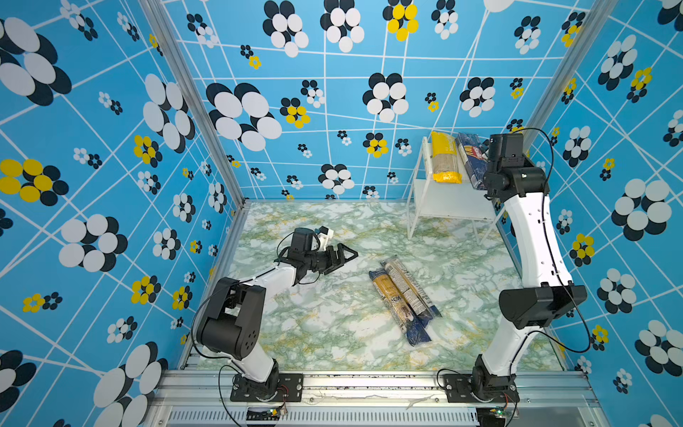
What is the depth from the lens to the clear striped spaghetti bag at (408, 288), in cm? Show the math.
Actual size ≈ 25.1 cm
Edge pixels: (385, 259), (431, 316)
Apparent size = √((431 - 385)² + (316 - 259)²) = 73 px
Focal length ≈ 260 px
Distance = focal length · actual size / apparent size = 260 · 25.1 / 73 = 89.4 cm
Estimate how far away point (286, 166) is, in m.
1.127
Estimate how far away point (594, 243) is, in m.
0.747
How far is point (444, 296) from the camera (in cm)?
92.7
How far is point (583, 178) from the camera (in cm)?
78.4
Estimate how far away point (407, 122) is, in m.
0.970
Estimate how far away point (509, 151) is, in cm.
55.8
